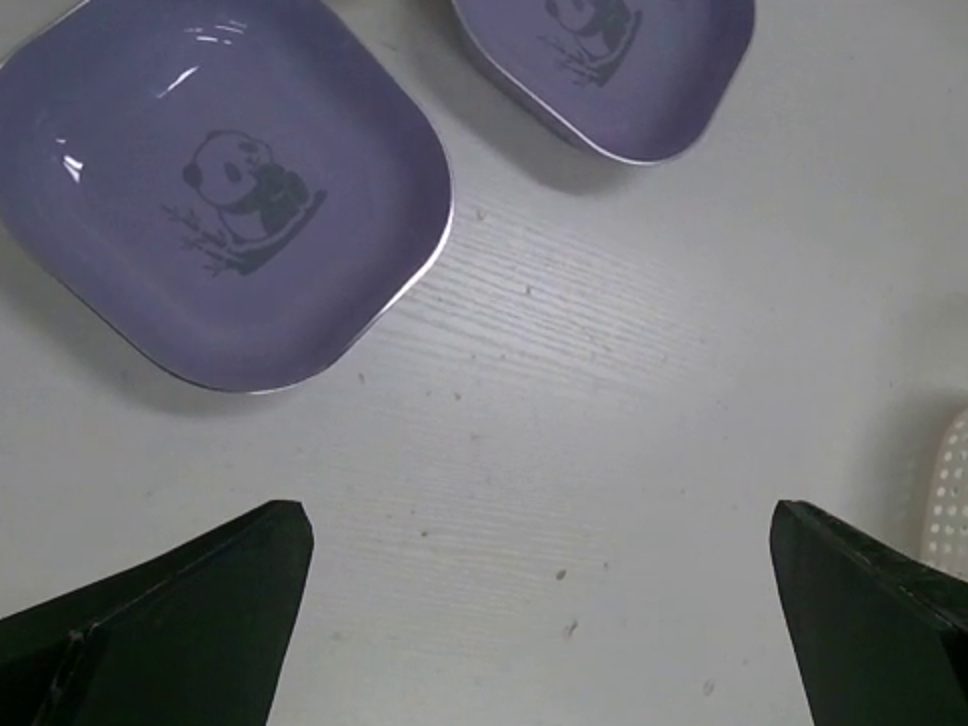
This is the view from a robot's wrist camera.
- Depth estimate for the purple plate at pixel <199, 151>, please. Give it in cm.
- The camera is 30.5 centimeters from the purple plate at pixel <199, 151>.
- How much do the fingers need to go left or right to get in line with the purple plate at pixel <199, 151>, in cm?
- For the purple plate at pixel <199, 151>: 13.8 centimeters to the left.
